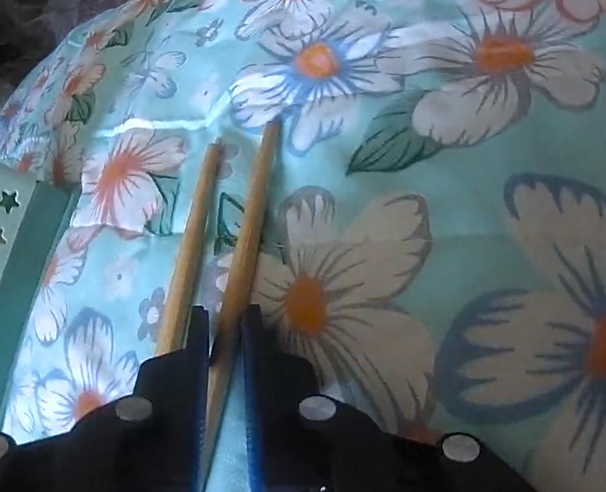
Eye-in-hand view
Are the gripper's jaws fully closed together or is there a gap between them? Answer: There is a gap between the gripper's jaws.
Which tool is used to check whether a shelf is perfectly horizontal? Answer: A spirit level
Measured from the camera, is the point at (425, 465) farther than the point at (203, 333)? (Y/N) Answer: N
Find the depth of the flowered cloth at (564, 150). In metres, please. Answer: 0.094
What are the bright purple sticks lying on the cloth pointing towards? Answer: The sticks aren't purple; they're light brown.
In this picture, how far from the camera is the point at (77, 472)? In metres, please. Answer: 0.060
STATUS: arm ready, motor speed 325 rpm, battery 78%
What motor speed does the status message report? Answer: The reported motor speed is 325 rpm.
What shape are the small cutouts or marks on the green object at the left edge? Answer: Stars
